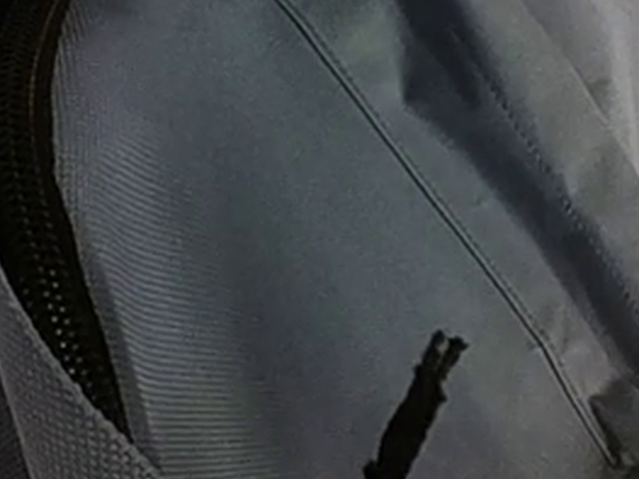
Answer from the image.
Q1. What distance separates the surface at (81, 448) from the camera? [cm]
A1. 10.6 cm, roughly.

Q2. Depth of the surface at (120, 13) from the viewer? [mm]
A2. That's 192 mm.

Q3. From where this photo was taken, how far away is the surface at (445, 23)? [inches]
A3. Roughly 9.5 in.

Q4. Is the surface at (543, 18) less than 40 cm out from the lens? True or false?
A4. True

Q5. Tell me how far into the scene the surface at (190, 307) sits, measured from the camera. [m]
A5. Approximately 0.187 m.

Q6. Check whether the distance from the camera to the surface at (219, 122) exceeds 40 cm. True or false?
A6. False

